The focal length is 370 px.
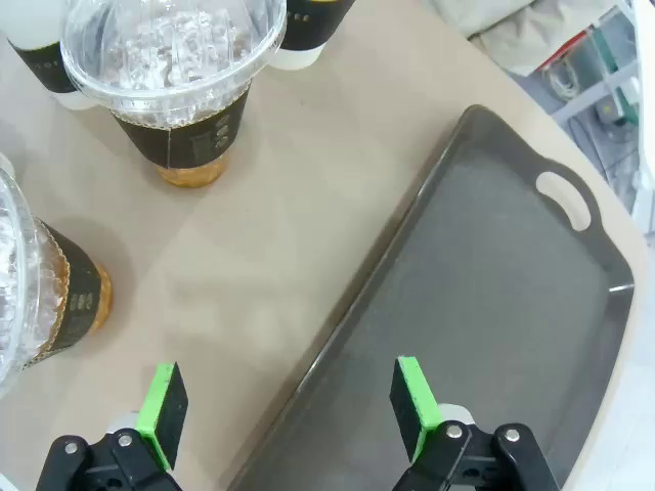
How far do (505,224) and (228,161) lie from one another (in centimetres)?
23.7

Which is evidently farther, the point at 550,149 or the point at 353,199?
the point at 550,149

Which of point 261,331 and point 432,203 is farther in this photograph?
point 432,203

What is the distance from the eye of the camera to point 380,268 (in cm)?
25.9

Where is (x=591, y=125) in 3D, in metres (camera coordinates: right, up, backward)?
(1.602, 0.788, -1.757)

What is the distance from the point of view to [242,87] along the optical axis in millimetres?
143

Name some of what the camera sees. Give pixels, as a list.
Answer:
- dome lid (175, 42)

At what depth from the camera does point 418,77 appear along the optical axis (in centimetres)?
31.0

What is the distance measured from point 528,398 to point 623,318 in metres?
0.156

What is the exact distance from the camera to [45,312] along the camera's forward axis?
0.112 metres

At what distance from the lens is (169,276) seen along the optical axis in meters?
0.231

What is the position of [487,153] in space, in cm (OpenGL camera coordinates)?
(14.6, 9.2, -31.0)

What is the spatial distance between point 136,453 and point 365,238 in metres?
0.219

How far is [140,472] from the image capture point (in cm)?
6.9

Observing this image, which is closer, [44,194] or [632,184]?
[44,194]

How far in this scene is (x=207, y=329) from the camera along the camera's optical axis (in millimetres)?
232

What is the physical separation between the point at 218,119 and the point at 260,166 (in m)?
0.108

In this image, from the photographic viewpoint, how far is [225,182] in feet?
0.822
